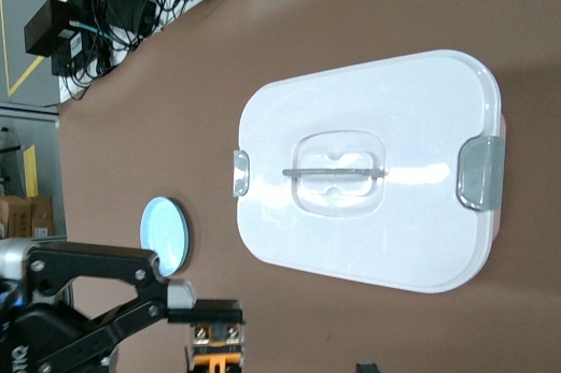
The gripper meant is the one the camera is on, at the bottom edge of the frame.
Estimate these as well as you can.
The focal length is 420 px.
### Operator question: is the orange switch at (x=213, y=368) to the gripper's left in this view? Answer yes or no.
Yes.

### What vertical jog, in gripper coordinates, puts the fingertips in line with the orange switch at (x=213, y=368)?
2.9 centimeters down.

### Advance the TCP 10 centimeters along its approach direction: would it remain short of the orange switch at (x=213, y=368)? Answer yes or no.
No.

